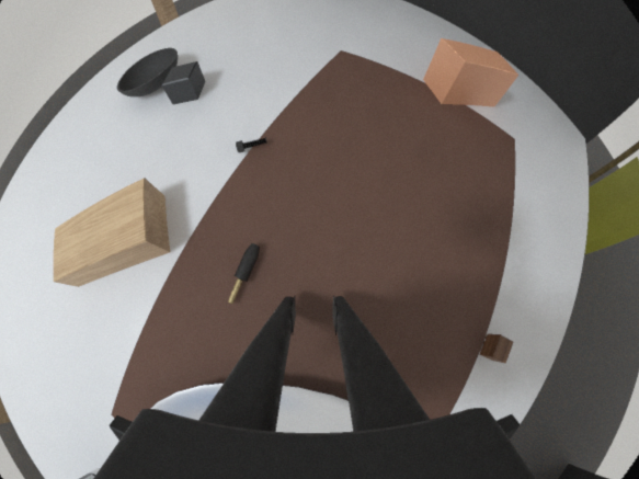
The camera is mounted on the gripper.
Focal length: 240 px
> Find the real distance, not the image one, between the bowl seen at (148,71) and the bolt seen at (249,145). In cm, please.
23 centimetres.
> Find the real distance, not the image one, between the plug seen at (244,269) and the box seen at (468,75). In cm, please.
28 centimetres.
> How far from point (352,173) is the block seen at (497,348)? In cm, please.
18 centimetres.
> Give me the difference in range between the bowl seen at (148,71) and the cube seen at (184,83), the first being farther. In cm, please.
3 centimetres.
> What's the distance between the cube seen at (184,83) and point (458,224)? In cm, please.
29 centimetres.
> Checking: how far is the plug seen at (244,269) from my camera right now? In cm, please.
15 centimetres.
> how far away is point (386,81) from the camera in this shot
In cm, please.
23 centimetres.
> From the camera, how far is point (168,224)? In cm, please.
17 centimetres.
